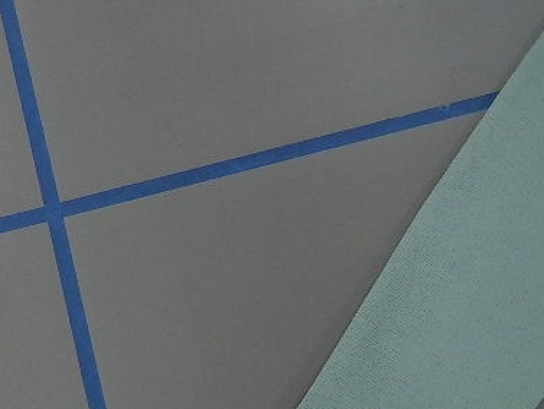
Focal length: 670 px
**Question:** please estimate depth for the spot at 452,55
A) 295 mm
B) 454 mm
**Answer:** B

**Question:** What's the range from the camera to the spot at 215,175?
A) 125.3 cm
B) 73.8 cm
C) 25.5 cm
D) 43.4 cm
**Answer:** D

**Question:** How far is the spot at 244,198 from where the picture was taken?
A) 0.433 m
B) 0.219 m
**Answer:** A

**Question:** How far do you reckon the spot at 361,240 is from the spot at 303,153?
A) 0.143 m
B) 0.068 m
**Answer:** B

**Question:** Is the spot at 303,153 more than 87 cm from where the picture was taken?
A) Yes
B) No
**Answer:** B

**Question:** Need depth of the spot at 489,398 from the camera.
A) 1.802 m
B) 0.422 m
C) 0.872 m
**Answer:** B

